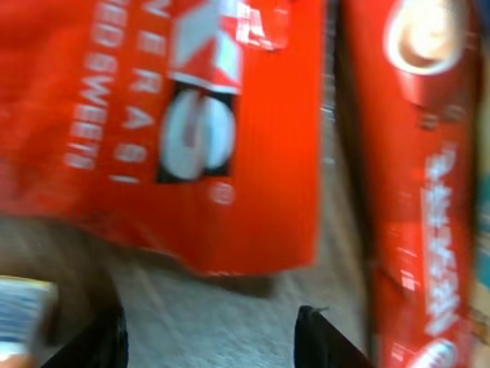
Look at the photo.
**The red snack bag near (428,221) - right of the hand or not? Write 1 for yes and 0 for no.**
1

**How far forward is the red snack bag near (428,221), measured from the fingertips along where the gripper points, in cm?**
0.9 cm forward.

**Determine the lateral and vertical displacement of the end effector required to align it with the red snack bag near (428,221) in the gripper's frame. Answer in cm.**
4.9 cm right, then 2.2 cm up.

